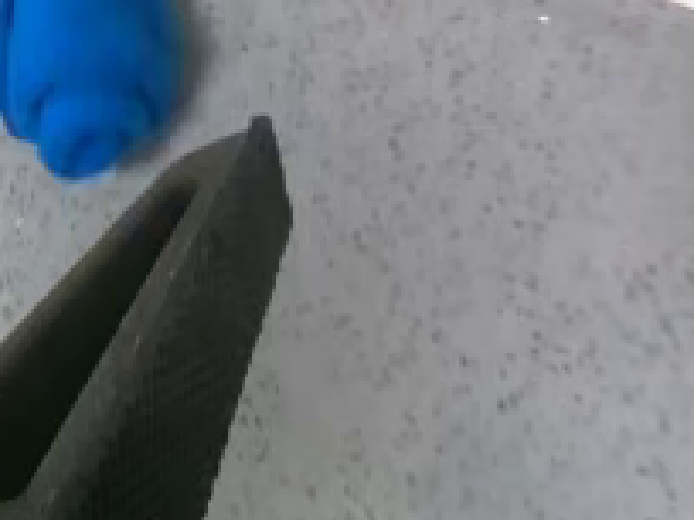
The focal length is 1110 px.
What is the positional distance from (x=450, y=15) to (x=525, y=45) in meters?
0.034

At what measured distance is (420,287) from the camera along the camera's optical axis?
1.371 feet

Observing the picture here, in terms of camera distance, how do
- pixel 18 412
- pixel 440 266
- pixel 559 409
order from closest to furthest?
pixel 18 412, pixel 559 409, pixel 440 266

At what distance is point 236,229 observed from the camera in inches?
4.59

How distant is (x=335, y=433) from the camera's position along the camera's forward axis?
42.1cm

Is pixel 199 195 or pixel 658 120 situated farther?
pixel 658 120

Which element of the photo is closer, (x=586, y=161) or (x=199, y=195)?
(x=199, y=195)

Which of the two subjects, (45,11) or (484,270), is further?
(45,11)

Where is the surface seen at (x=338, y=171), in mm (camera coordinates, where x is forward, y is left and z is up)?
(440, 2, 34)

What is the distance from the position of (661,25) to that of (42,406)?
0.349 meters

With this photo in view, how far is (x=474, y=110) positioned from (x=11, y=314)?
20.6 cm

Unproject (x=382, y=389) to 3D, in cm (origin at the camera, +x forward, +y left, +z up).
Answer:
(41.7, -1.5, -4.8)

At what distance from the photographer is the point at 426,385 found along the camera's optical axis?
0.410 meters

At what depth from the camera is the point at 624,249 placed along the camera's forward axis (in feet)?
1.278

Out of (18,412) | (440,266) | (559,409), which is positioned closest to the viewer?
(18,412)

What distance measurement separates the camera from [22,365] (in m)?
0.096

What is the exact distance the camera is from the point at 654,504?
14.56 inches

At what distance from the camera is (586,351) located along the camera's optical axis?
388 mm

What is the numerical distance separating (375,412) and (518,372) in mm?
56

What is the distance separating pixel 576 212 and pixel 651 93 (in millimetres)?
53

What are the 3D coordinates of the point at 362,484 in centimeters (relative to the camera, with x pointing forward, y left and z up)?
(41.4, -0.7, -8.1)

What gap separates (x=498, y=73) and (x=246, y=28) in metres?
0.110

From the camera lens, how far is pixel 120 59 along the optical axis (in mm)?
429
